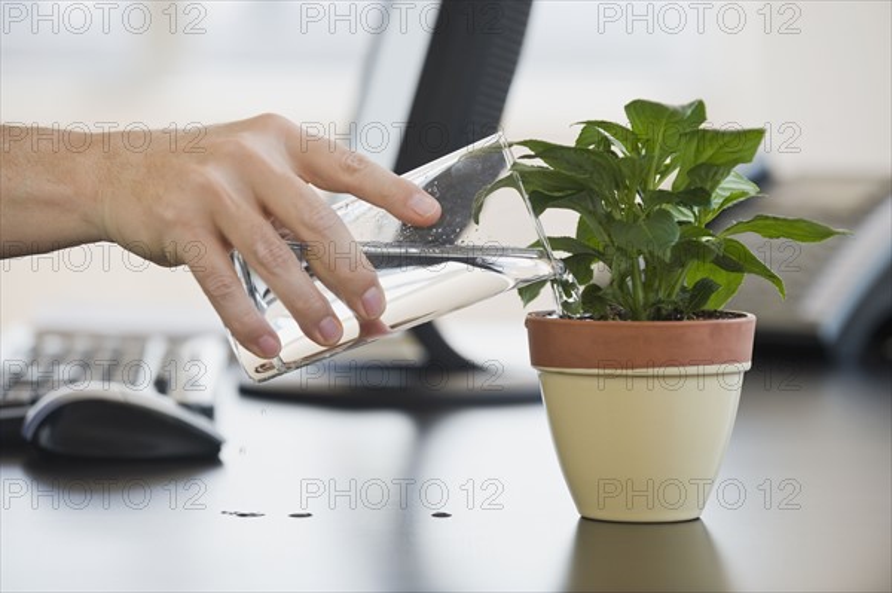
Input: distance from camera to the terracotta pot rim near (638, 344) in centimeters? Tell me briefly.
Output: Somewhere near 86.9cm.
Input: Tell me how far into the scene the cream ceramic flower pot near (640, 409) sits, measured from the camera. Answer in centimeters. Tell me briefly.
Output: Looks like 87.7cm.
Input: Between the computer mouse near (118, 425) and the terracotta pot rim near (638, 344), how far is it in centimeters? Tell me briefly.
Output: Estimated: 32.3cm.
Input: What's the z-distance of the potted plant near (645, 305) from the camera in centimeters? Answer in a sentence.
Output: I'd say 90.5cm.
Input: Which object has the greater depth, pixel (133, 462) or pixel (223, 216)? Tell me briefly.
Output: Pixel (133, 462), by depth.
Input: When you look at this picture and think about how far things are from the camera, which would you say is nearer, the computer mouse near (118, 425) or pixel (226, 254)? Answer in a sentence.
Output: It's pixel (226, 254).
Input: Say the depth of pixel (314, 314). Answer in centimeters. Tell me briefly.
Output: Estimated at 84.2cm.
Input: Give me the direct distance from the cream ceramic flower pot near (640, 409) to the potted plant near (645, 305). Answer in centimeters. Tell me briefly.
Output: Looks like 5.6cm.
